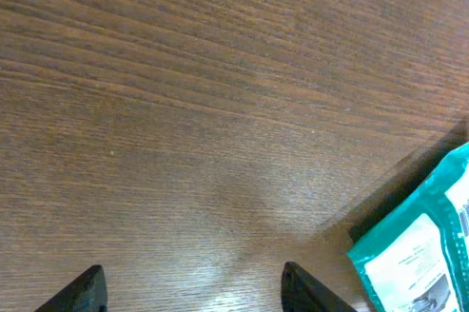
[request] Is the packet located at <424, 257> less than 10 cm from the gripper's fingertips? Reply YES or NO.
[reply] NO
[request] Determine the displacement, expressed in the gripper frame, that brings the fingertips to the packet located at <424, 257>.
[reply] 16.0 cm right, 7.5 cm down, 9.5 cm forward
